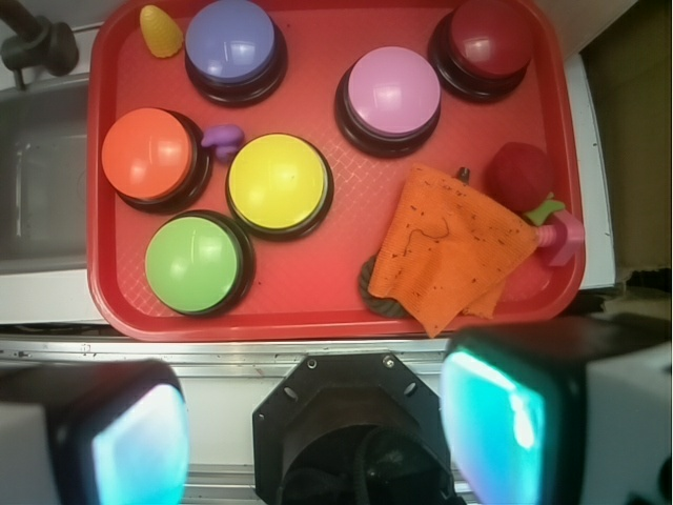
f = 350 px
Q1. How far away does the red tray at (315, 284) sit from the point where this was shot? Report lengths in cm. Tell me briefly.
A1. About 30.5 cm from the camera.

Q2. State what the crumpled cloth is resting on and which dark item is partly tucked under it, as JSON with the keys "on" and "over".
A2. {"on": "red tray", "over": "dark rope-like object"}

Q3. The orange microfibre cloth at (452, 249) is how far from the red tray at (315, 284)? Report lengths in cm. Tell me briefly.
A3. Somewhere around 11.7 cm.

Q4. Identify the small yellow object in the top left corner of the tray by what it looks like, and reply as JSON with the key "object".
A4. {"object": "toy corn cob"}

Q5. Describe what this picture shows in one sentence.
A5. A wrist or gripper camera looks down at a red tray holding several colourful push buttons, an orange cloth and a few small toys, with a grey sink at the left.

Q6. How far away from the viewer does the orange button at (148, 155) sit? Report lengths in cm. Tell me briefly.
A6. 26.9 cm from the camera.

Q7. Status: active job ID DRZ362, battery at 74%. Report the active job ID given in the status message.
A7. The active job ID is DRZ362.

